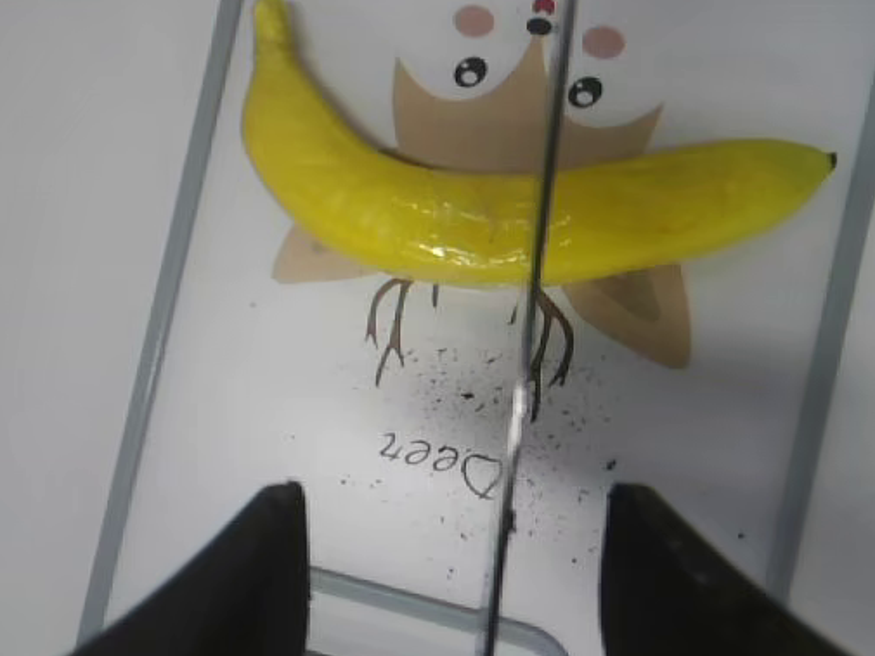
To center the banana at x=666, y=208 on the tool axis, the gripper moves 6.2 cm to the right and 1.8 cm up.
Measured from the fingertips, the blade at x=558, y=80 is 19.5 cm away.
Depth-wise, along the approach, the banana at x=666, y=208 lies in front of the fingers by 13.7 cm.
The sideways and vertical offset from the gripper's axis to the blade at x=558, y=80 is 3.6 cm to the right and 4.9 cm up.
